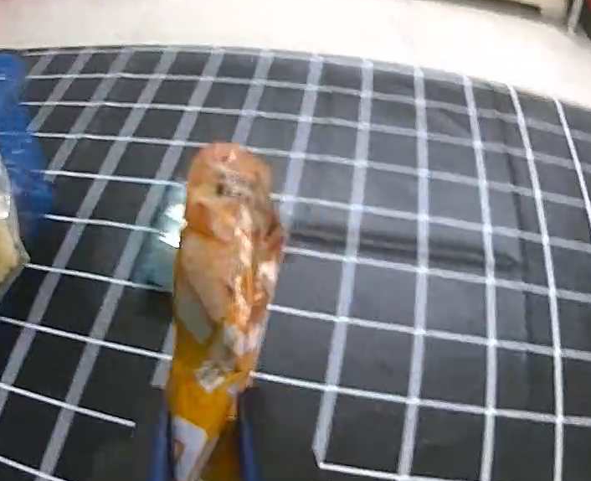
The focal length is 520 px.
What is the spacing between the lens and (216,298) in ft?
0.317

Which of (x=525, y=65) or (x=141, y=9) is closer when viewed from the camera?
(x=525, y=65)

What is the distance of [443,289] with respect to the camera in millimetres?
324

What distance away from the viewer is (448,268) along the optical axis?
1.098 ft

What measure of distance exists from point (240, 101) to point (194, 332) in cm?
36.4

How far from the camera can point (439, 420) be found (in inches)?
10.71

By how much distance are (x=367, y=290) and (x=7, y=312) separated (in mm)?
240

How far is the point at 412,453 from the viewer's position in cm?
26.0

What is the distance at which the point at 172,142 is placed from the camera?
15.82 inches

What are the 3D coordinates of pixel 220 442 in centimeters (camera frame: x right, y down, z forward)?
(-1.5, 4.3, 10.2)

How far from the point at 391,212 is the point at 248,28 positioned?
3.566 feet

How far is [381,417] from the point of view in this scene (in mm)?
273

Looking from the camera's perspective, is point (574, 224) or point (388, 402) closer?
point (388, 402)

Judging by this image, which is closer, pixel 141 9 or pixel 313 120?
pixel 313 120

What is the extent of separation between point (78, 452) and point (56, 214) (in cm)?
18.5

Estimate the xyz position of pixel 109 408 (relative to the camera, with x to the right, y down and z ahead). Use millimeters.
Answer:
(-105, 97, 269)

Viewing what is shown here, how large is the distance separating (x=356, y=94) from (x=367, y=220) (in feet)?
0.471

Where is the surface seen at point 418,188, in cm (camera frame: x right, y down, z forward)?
(9.3, -3.9, 37.6)

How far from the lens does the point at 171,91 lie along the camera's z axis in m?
0.444

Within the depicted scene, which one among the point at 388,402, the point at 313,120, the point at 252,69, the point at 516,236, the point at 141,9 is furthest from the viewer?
the point at 141,9

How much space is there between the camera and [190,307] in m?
0.099

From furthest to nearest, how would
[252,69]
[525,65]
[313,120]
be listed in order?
[525,65] > [252,69] > [313,120]

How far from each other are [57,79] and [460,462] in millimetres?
487
